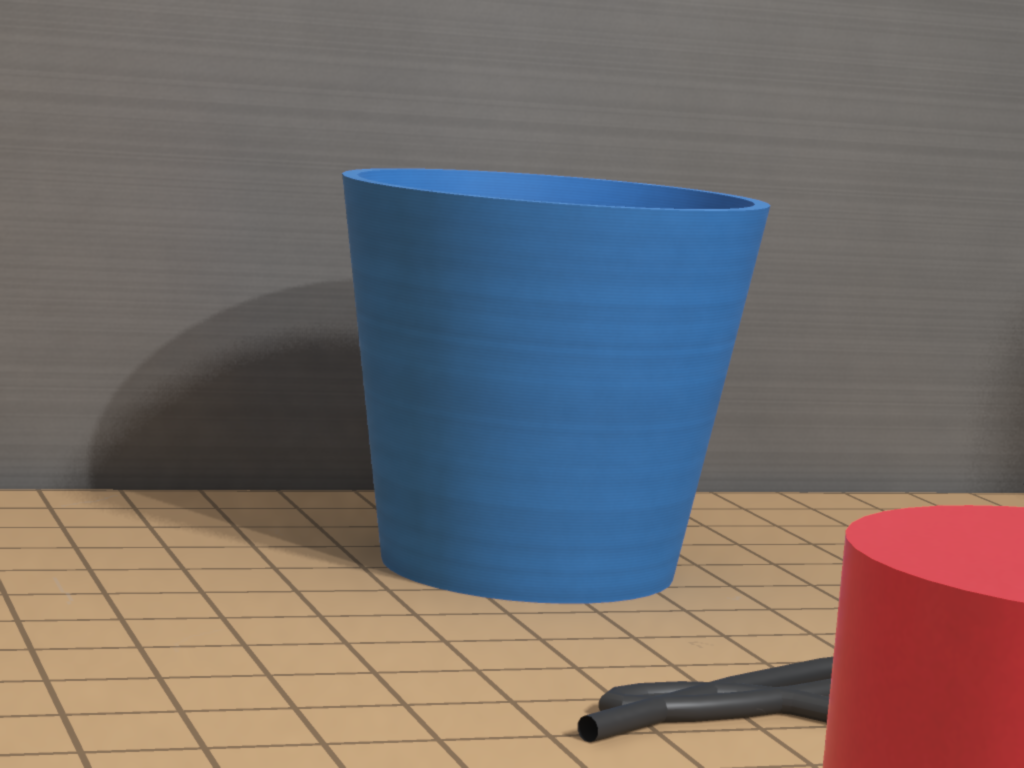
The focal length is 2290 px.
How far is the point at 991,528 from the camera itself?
0.791ft

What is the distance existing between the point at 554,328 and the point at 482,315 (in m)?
0.014

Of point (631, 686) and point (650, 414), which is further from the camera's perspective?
point (650, 414)

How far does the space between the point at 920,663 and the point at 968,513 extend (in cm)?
3.6

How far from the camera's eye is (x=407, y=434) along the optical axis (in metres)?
0.444

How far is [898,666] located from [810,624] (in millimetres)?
226

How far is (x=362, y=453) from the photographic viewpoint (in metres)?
0.548

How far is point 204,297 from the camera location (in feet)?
1.737

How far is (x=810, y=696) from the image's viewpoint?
0.378 meters

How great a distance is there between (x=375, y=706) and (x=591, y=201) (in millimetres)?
165

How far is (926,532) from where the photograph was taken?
23.7cm

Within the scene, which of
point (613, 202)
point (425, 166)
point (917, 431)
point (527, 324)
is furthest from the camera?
point (917, 431)

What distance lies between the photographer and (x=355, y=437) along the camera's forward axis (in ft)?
1.795

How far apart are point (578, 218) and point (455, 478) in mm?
57

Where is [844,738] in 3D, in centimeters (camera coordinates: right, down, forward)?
(3.3, 3.5, 22.7)

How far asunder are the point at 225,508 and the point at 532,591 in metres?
0.094

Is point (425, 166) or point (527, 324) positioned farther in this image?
point (425, 166)

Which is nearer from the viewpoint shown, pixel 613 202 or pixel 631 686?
pixel 631 686

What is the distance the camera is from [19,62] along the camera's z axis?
507 millimetres

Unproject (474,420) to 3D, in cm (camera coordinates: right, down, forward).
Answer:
(-0.7, 0.7, 43.4)

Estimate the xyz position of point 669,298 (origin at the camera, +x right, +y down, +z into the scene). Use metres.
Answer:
(0.030, -0.016, 0.430)

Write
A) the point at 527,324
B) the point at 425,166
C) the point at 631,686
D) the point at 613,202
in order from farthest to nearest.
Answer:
the point at 425,166 → the point at 613,202 → the point at 527,324 → the point at 631,686

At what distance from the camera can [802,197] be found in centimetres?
57.5
